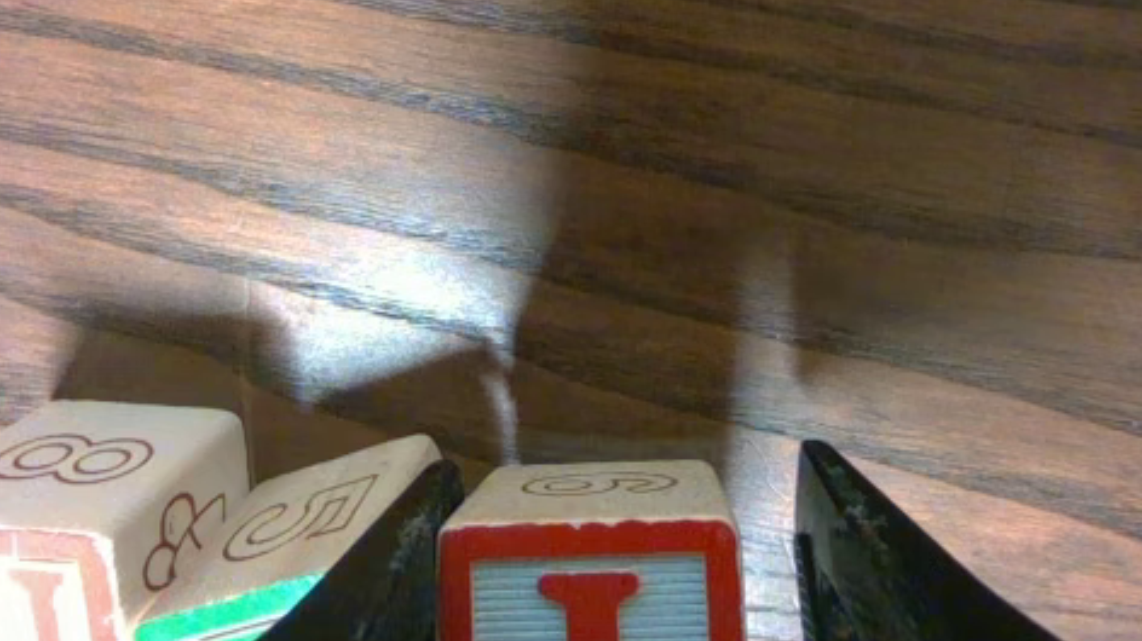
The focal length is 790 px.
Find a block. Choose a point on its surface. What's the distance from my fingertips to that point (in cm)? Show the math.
Where the fingertips would meet: at (609, 521), depth ≈ 9.5 cm
Block: at (589, 564), depth ≈ 7.4 cm
Ahead = object depth - fingertip depth = 7.4 - 9.5 = -2.1 cm
Right of the fingertips ≈ -0.2 cm
Down from the fingertips ≈ -0.3 cm
Straight-line distance = √(ahead² + right² + down²) = √((-2.1)² + (-0.2)² + (-0.3)²) = 2.1 cm
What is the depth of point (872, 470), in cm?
11.2
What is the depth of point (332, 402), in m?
0.114
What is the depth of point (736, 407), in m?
0.111
